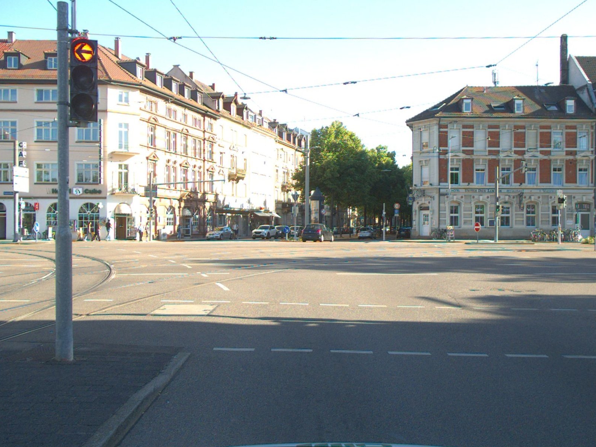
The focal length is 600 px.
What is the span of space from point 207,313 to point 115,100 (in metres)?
52.6

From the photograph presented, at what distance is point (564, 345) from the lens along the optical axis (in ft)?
24.5

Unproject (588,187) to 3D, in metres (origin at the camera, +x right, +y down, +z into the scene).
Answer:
(28.00, -3.33, 57.33)

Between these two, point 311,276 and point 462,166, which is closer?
point 311,276

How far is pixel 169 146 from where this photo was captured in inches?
2592

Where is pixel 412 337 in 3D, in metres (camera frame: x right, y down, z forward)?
(1.50, 1.43, 7.89)

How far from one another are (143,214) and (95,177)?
567 centimetres

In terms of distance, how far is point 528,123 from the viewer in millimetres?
57570

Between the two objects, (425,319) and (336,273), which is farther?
(336,273)

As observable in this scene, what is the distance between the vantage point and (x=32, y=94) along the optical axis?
57586mm

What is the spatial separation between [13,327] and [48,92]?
55.4 meters

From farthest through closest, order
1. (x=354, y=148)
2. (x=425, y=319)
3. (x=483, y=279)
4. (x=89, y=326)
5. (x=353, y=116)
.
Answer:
(x=354, y=148) > (x=353, y=116) > (x=483, y=279) > (x=425, y=319) > (x=89, y=326)

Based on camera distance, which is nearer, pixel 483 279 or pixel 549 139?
pixel 483 279

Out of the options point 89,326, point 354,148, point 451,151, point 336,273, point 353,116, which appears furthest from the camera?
point 354,148

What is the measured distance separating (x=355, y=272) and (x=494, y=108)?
4624 cm

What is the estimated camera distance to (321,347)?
7.22 m

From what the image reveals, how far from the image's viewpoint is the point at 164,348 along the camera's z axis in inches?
272

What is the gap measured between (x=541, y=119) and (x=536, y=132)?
4.28 ft

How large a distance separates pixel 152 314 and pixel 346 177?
5998cm

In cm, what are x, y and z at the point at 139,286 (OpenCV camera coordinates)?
(-347, 131, 1328)

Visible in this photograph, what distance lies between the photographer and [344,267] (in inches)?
735

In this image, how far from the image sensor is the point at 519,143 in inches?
2266

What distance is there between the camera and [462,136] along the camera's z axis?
57536mm
